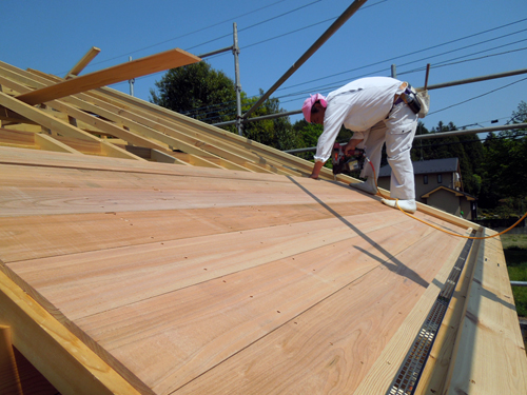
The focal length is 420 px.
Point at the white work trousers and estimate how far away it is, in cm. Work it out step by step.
Pixel: (394, 150)
Endpoints: (393, 106), (395, 197)
Size in the image = sqrt((395 - 393)^2 + (197 - 106)^2) = 91 px
True size ≈ 72.9 cm
Depth = focal length * true size / size in the image = 420 * 72.9 / 91 = 336.5 cm
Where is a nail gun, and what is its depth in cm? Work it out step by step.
Pixel: (346, 160)
Endpoints: (332, 158), (363, 161)
Size in the image = sqrt((363 - 332)^2 + (161 - 158)^2) = 31 px
True size ≈ 27.8 cm
Depth = focal length * true size / size in the image = 420 * 27.8 / 31 = 376.6 cm
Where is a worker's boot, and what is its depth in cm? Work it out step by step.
Pixel: (402, 204)
Endpoints: (382, 200), (416, 208)
Size in the image = sqrt((416 - 382)^2 + (208 - 200)^2) = 35 px
True size ≈ 28.7 cm
Depth = focal length * true size / size in the image = 420 * 28.7 / 35 = 344.4 cm
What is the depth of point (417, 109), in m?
3.36
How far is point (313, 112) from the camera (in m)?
3.54
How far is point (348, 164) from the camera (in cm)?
383.6
